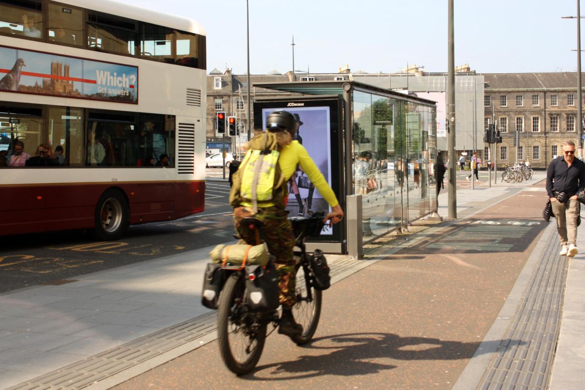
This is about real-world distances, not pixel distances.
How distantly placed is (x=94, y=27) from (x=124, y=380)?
977 centimetres

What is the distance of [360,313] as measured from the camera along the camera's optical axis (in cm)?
662

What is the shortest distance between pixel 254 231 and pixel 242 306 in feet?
1.70

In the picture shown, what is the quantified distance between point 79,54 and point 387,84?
68958 millimetres

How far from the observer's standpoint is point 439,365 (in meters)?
4.93

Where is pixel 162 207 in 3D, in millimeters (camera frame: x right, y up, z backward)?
(-2743, -259, -14633)

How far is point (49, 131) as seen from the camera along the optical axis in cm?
1228

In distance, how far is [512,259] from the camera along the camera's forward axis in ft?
33.7

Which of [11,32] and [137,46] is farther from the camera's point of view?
[137,46]

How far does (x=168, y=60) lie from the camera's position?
14.5m

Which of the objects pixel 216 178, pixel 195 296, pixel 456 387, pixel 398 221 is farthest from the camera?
pixel 216 178

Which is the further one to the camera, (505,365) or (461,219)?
(461,219)

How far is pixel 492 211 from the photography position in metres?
20.4

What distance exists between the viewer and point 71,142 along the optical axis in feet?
41.6

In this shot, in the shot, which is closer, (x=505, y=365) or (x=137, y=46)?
(x=505, y=365)

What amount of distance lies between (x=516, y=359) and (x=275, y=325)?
1.75m

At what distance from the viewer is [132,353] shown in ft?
17.4

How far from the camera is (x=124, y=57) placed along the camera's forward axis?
533 inches

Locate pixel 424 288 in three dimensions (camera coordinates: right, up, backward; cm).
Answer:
(152, -107, -798)

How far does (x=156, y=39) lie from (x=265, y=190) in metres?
10.4

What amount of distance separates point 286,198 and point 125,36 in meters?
9.82

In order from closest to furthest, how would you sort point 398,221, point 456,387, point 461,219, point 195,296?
point 456,387
point 195,296
point 398,221
point 461,219

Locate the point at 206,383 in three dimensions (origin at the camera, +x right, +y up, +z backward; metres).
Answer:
(-0.57, -1.24, -4.58)
